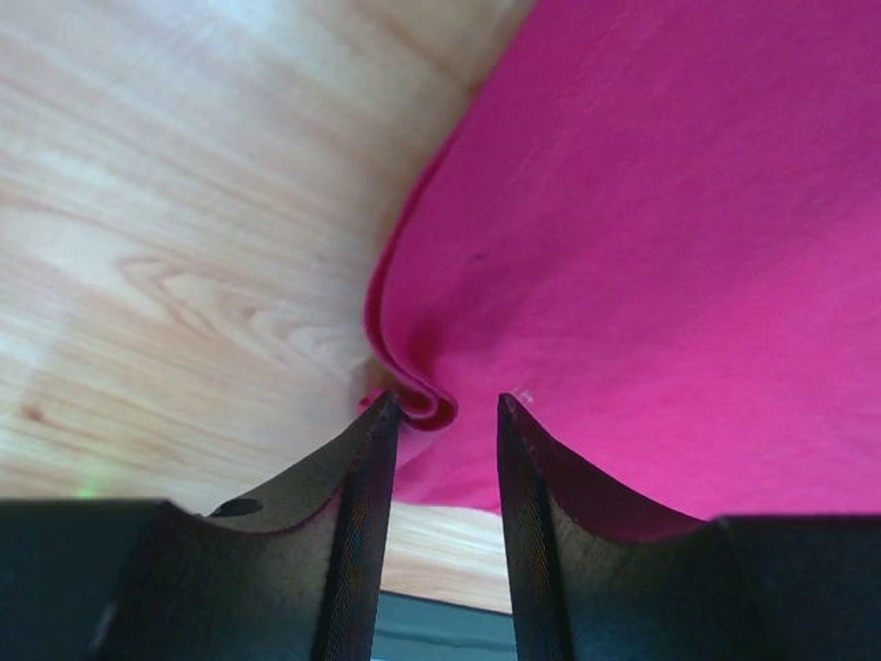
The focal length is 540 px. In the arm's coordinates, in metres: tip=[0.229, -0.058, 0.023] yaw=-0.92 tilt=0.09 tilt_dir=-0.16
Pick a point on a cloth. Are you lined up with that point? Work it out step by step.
Cloth: pixel (635, 248)
Going straight down, the gripper lands at: (442, 364)
Gap right in the picture ≈ 0.049 m
Gap up in the picture ≈ 0.041 m
Picture right, in the arm's axes = (cos(yaw), sin(yaw)) = (cos(-0.92), sin(-0.92)) = (0.606, -0.796)
Picture up, in the arm's axes = (-sin(yaw), cos(yaw)) = (0.796, 0.606)
Move = gap right × picture right + gap up × picture up = 0.049 × (0.606, -0.796) + 0.041 × (0.796, 0.606) = (0.062, -0.014) m
Goal = tip + move = (0.229, -0.058) + (0.062, -0.014) = (0.291, -0.072) m
Distance to move = √(0.062² + (-0.014)²) = 0.064 m
Lined up (within 0.02 m)? 0.064 ≥ 0.02, so no
